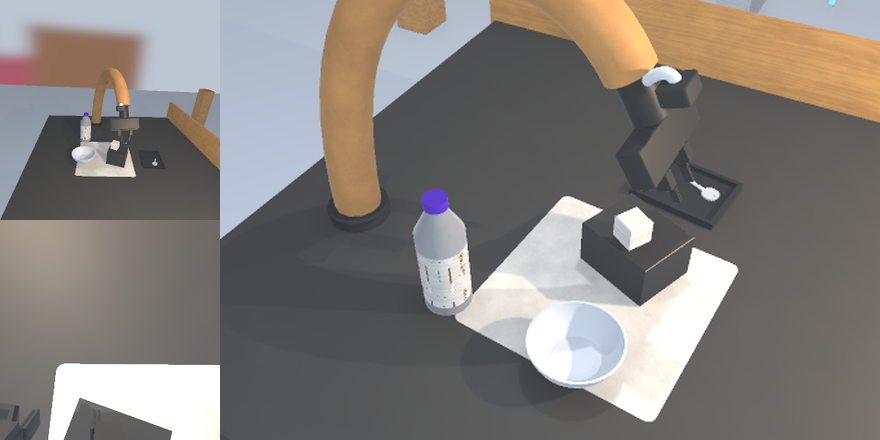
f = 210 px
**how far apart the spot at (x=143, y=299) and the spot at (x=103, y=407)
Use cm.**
19.6

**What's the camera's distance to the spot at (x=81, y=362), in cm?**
30.3

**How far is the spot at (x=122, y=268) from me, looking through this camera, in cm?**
37.9

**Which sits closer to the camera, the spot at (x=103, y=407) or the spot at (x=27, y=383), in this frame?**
spot at (x=103, y=407)

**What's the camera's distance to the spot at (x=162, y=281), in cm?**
36.2

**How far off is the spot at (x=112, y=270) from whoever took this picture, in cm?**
37.9

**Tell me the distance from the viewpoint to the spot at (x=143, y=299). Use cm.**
34.8

